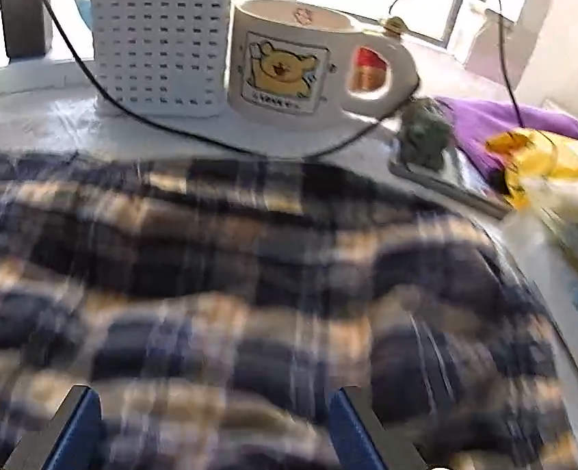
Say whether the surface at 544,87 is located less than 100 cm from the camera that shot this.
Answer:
no
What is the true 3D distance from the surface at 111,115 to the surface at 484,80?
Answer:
~194 cm
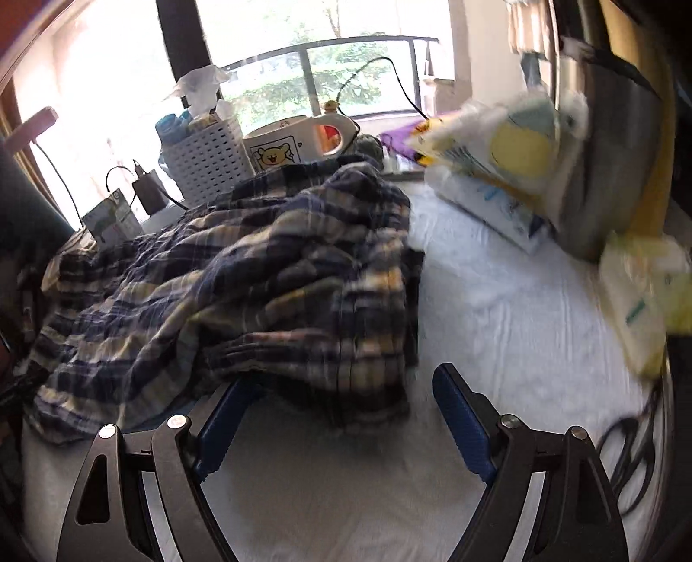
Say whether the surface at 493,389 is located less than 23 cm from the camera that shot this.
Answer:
yes
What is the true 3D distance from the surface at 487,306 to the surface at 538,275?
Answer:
~5 cm
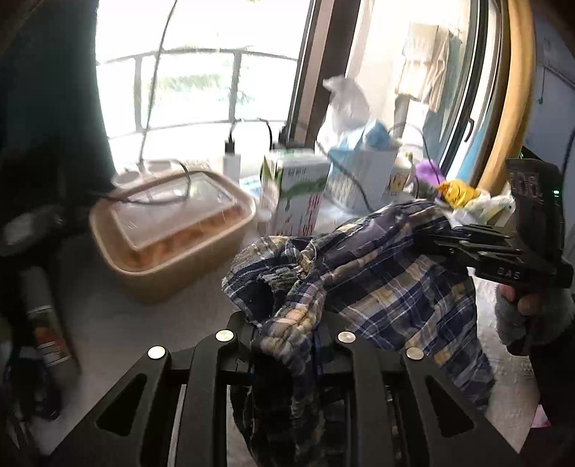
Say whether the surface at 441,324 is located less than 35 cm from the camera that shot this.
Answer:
yes
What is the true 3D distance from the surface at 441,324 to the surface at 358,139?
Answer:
~26 cm
